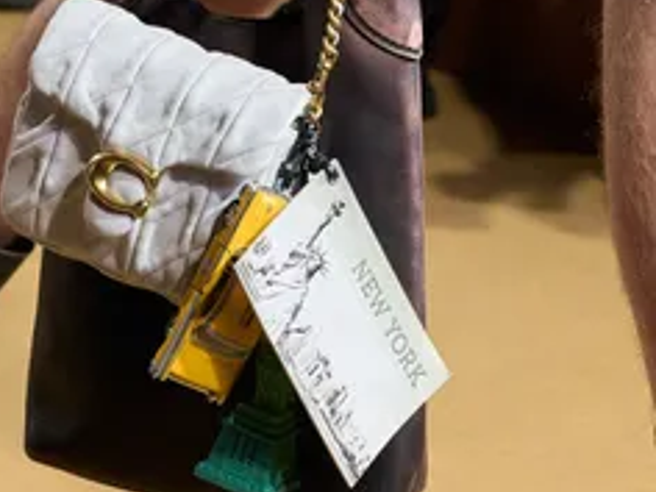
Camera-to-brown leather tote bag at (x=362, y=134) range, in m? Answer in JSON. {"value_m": 2.12}
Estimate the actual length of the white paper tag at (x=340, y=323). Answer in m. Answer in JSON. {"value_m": 0.16}
